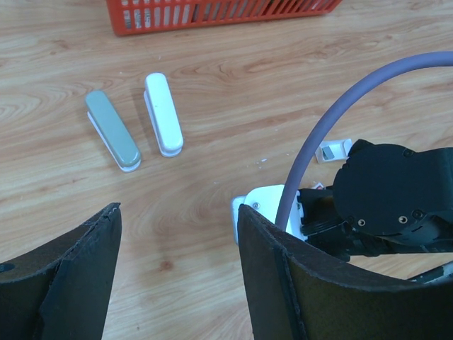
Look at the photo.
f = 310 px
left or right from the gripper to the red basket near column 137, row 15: left
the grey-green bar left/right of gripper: left
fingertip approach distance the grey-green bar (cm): 21
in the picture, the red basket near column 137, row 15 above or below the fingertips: above
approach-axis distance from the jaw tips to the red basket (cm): 36
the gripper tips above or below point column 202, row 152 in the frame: below
